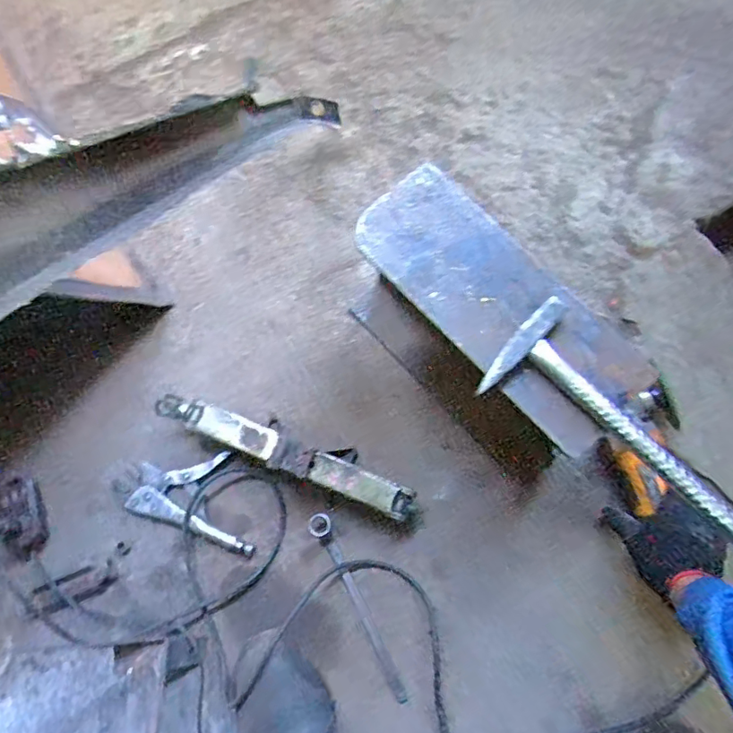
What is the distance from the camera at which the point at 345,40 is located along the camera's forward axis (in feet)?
2.962

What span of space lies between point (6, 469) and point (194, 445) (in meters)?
0.236

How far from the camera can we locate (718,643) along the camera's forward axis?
43.9cm

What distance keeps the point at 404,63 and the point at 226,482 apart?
72.5cm

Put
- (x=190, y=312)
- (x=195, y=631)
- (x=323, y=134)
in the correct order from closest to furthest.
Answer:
(x=195, y=631)
(x=190, y=312)
(x=323, y=134)

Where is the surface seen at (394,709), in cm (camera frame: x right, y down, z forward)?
(3.5, 43.1, 67.0)

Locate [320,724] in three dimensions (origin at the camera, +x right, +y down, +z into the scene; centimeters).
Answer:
(-5.3, 40.7, 60.7)

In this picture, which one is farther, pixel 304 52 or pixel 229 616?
pixel 304 52

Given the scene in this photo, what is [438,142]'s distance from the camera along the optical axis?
2.790 feet

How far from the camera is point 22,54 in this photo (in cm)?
88.2

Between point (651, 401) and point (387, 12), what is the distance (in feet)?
2.494

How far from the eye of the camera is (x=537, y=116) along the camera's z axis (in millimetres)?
846

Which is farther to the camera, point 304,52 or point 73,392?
point 304,52

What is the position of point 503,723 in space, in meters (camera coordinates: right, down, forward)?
(0.169, 0.441, 0.659)

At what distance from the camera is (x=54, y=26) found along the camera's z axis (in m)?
0.925

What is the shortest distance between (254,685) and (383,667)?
0.162 m

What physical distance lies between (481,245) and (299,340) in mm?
335

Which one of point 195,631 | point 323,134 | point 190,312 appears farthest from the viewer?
point 323,134

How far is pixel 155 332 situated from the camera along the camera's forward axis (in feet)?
2.554

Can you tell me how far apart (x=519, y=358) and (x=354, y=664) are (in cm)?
46.3

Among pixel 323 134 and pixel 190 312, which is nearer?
pixel 190 312

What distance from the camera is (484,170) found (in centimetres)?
81.8

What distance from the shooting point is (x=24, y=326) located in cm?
71.0
